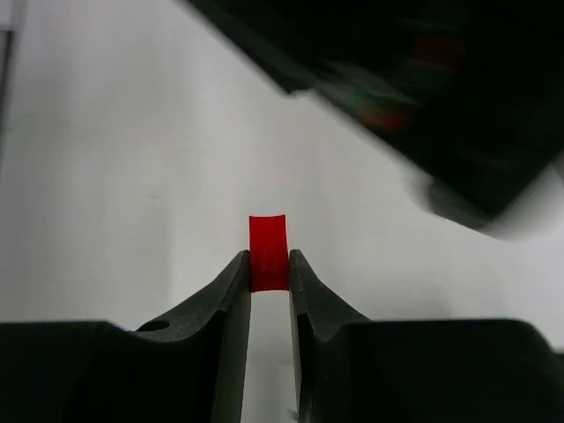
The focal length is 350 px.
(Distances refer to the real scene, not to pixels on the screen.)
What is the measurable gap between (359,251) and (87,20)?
1.164ft

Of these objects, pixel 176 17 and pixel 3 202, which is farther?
pixel 176 17

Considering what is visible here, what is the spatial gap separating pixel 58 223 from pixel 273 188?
186mm

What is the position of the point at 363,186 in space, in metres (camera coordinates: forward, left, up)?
(0.385, -0.088, 0.030)

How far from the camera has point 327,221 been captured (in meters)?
0.354

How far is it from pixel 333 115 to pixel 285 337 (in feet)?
0.830

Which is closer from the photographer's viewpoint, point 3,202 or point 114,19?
point 3,202

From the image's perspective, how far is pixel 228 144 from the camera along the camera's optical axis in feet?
1.134

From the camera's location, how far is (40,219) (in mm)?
266

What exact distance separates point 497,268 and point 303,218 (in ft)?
0.828

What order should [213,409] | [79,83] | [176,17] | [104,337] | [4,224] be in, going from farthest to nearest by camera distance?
[176,17]
[79,83]
[4,224]
[213,409]
[104,337]

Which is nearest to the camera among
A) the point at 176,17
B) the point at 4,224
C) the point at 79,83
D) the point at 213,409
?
the point at 213,409

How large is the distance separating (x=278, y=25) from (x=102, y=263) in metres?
0.253

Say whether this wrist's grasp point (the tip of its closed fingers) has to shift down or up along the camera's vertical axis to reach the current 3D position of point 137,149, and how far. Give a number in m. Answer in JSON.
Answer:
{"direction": "up", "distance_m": 0.077}

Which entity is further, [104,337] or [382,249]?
[382,249]

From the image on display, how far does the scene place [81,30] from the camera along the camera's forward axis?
33.3 centimetres

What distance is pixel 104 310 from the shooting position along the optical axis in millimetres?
261

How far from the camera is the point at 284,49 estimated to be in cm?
7.8

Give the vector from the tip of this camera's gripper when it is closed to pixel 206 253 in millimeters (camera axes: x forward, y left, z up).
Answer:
(152, 61, -15)

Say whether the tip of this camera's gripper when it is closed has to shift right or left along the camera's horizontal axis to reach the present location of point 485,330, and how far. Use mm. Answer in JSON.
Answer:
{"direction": "right", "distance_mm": 25}

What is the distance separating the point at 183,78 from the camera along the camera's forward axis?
0.353 meters

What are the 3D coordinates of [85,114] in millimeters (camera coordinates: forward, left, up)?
(307, 176, 89)

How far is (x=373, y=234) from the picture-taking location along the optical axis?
367 mm

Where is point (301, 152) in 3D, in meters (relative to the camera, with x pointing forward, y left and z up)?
(0.372, -0.019, 0.066)

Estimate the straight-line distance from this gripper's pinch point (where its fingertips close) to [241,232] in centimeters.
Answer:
17.3

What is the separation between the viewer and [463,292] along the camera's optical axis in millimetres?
383

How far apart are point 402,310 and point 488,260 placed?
14.6cm
